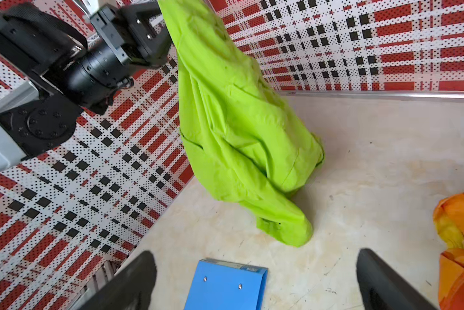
The separation between the fingertips and the lime-green cloth near (253, 151) measures 9.1 inches.
